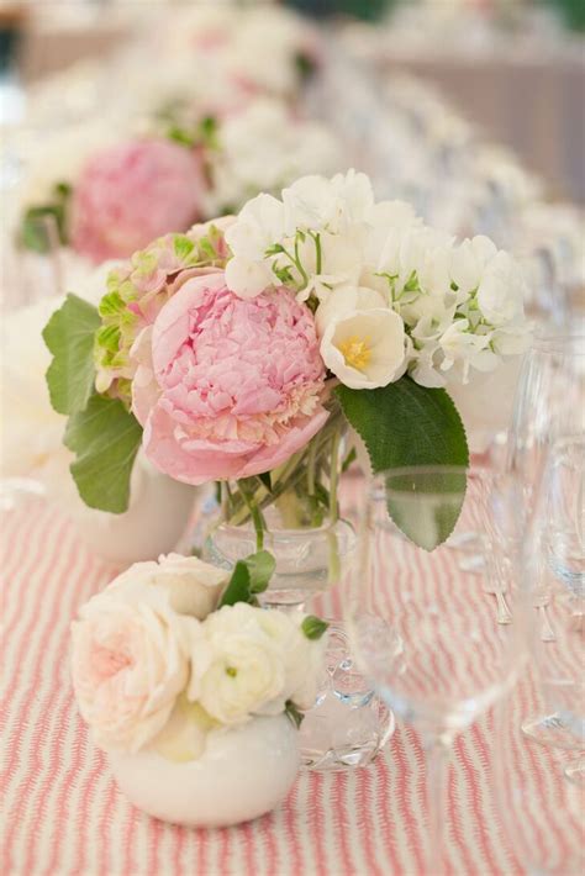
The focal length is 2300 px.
narrower than 0.076 m, the pink peony @ 226,383? Yes or no?
No.

The small flower arrangement @ 282,352 — how long is it? Answer in a sentence.
The longest visible dimension of the small flower arrangement @ 282,352 is 0.26 m.

how big is the clear glass vase @ 300,579 lengthwise
Answer in a sentence.
The length of the clear glass vase @ 300,579 is about 0.18 m.

distance from the pink peony @ 226,383 to the white ceramic vase @ 216,776? Answer in a sentence.
A string stretched from the pink peony @ 226,383 to the white ceramic vase @ 216,776 would measure 0.21 m.

What is the real-world size of the white ceramic vase @ 216,776 at its longest? Answer in a sentence.
From one end to the other, the white ceramic vase @ 216,776 is roughly 0.09 m.

As seen in the photo, which lies farther from the camera: the clear glass vase @ 300,579 or the white ceramic vase @ 216,776? Answer in a sentence.
Seen from the camera, of the clear glass vase @ 300,579 and the white ceramic vase @ 216,776 the further one is the clear glass vase.

